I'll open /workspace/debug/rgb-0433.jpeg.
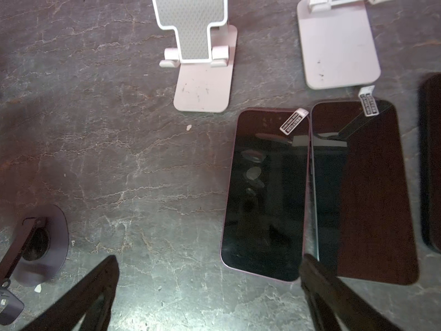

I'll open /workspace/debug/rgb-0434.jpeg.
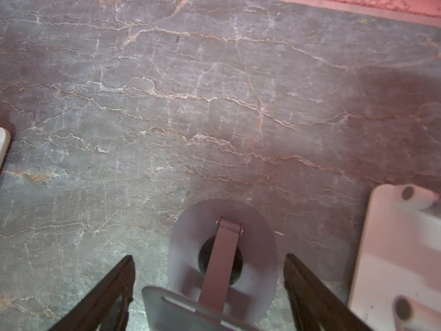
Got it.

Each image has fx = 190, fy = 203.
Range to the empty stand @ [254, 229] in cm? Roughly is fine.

15

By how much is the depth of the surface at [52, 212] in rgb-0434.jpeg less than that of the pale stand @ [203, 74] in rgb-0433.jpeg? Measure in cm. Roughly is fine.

6

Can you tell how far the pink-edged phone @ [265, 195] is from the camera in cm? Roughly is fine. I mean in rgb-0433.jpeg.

18

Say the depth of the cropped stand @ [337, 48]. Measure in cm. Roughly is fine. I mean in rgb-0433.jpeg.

20

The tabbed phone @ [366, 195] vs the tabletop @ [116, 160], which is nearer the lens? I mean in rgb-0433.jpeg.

tabbed phone

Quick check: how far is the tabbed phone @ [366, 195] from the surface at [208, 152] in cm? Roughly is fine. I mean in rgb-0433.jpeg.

15

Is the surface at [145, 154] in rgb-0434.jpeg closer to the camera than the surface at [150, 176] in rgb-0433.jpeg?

Yes.

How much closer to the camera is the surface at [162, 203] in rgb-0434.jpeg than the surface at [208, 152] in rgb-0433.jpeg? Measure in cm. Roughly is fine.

5

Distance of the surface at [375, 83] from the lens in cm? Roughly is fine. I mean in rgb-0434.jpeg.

17

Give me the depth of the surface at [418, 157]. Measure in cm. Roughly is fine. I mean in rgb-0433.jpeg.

18

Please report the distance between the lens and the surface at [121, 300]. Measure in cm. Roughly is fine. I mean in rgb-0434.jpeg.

8

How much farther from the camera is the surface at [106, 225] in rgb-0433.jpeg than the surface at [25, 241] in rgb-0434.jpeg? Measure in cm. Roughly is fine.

5

